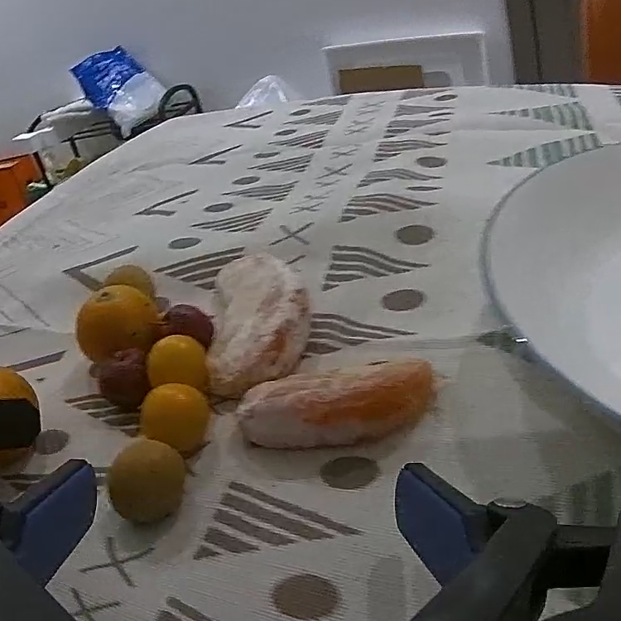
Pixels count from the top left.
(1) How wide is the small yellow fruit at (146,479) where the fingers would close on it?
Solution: Roughly 2.6 centimetres.
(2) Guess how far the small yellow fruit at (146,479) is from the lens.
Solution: Roughly 19.1 centimetres.
